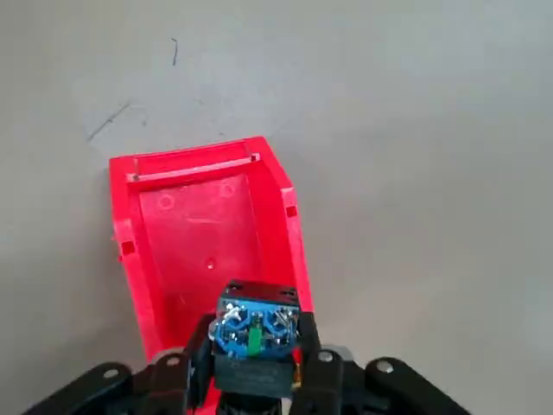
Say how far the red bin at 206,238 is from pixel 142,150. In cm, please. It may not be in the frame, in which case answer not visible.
8 cm.

